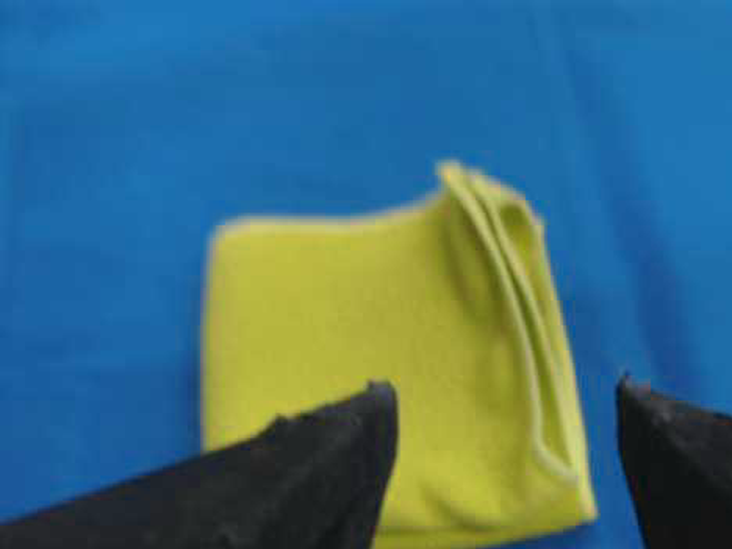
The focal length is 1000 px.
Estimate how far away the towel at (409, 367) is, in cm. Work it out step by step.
Actual size ≈ 14.0 cm
Edge pixels: (202, 413), (565, 333)
Apparent size = √((565 − 202)² + (413 − 333)²) = 372 px
Depth = focal length × actual size ÷ apparent size = 1000 × 14.0 ÷ 372 = 37.6 cm
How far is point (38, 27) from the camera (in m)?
0.541
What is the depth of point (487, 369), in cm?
37.2
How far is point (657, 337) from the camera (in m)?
0.396
